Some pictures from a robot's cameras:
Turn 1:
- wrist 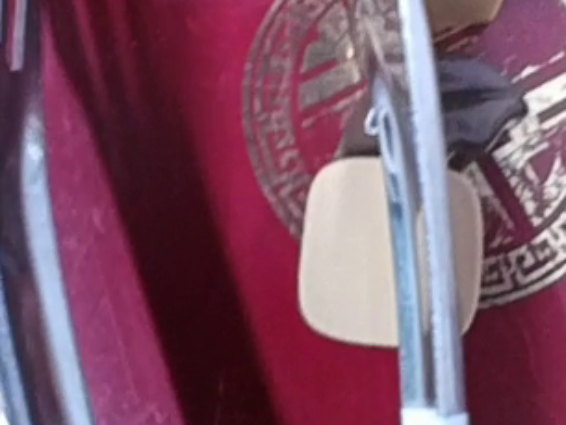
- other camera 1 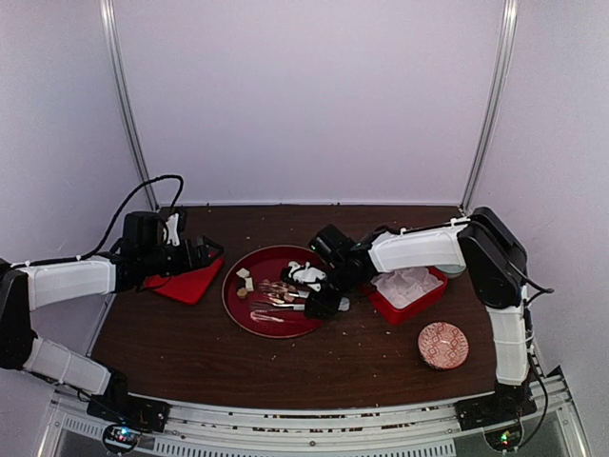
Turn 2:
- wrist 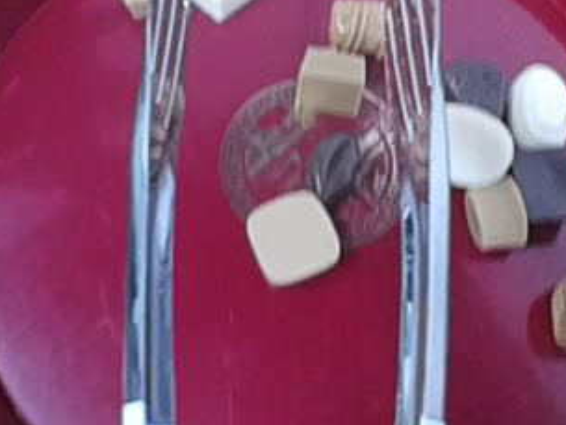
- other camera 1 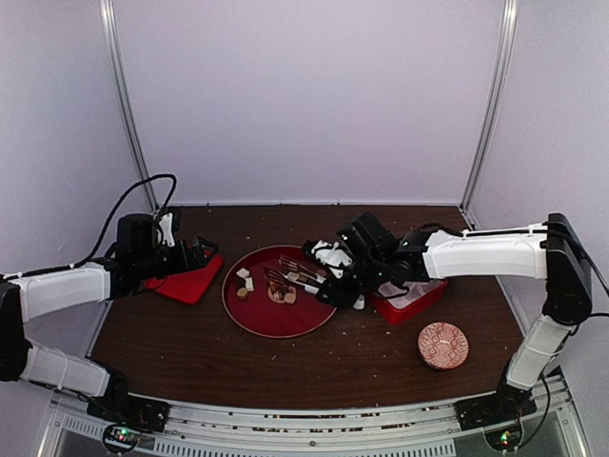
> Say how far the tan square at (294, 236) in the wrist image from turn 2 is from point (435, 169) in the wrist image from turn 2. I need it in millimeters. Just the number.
112
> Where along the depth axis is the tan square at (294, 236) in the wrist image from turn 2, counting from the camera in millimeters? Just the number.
205
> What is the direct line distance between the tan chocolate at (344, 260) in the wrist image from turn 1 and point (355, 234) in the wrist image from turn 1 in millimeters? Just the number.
4
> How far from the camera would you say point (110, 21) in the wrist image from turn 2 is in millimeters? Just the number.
250
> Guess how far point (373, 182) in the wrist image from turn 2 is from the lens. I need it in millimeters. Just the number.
223
